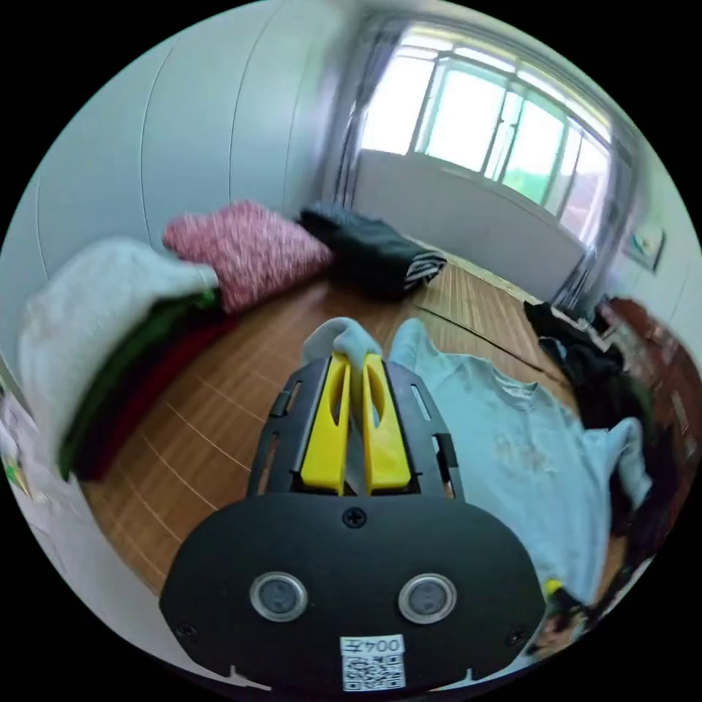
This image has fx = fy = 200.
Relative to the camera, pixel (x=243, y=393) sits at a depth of 323 mm.
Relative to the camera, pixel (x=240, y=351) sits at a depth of 380 mm.
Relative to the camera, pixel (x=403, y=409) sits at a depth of 84 mm.
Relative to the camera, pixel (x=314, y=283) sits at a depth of 578 mm.
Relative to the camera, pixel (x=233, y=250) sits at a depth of 341 mm.
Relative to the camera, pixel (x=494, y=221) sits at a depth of 1317 mm.
